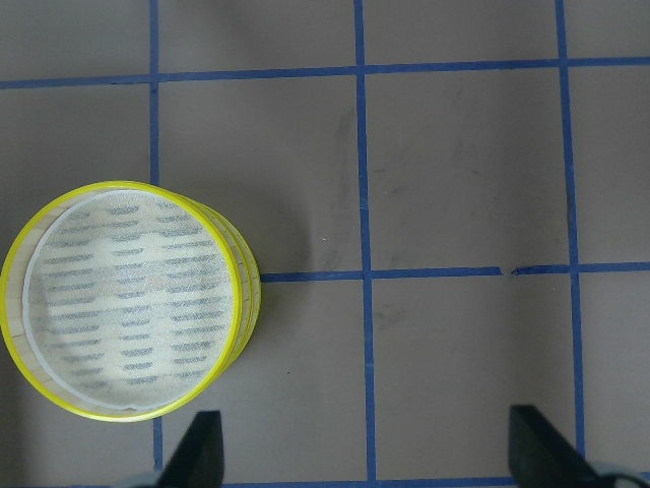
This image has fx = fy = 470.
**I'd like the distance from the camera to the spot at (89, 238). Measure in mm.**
455 mm.

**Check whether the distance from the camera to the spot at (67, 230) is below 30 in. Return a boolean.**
true

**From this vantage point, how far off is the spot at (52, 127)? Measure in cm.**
54.7 cm.

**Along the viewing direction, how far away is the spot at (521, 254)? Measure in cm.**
It's about 53.6 cm away.

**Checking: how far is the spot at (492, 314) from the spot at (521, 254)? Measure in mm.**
roughly 76 mm

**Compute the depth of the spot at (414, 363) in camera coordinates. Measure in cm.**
Its depth is about 53.5 cm.

